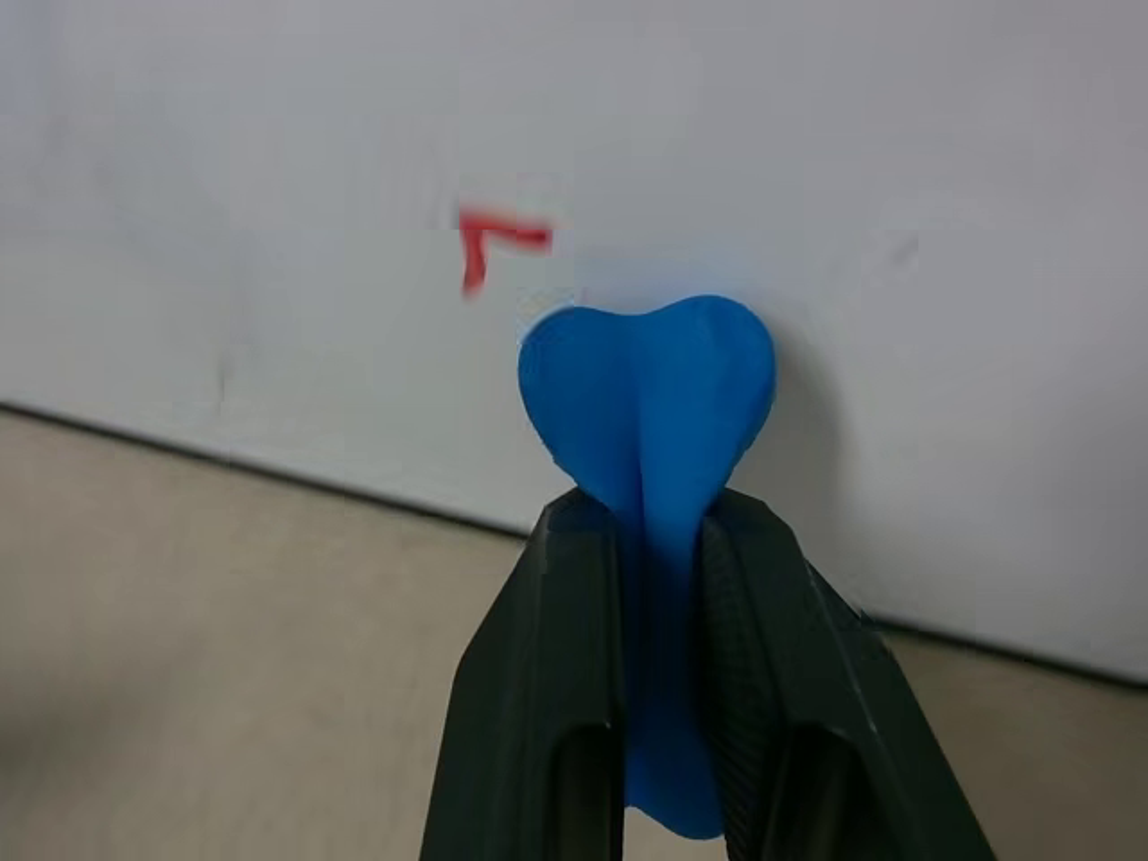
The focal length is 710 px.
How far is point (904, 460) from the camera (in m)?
0.111
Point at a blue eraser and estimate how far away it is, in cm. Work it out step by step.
Pixel: (650, 393)
Edge pixels: (647, 313), (647, 811)
Apparent size = 811 - 313 = 498 px
Actual size ≈ 6.4 cm
Depth = focal length * actual size / apparent size = 710 * 6.4 / 498 = 9.1 cm
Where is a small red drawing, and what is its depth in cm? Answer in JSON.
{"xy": [474, 230], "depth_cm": 10.4}
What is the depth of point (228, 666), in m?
0.154
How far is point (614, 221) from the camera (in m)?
0.097
